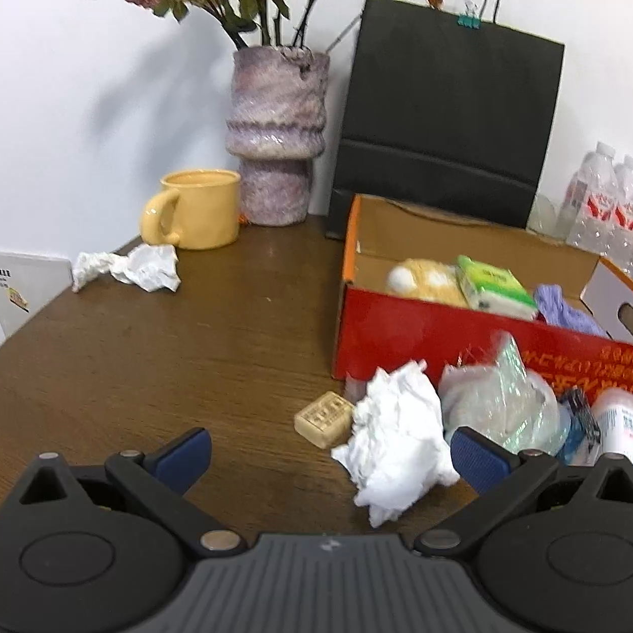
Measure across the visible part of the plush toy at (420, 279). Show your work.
Real size ≈ 5.4 cm
Endpoints: (388, 273), (458, 286)
Size in pixels = √((458 - 388)² + (286 - 273)²) = 71 px
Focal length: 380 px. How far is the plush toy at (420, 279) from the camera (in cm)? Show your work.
Depth = focal length × real size / size in pixels = 380 × 5.4 / 71 = 28.9 cm
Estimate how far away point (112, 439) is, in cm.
18.6
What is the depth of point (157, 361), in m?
0.246
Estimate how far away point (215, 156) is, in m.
0.545
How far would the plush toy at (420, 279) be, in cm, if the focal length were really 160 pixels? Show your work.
Depth = focal length × real size / size in pixels = 160 × 5.4 / 71 = 12.2 cm
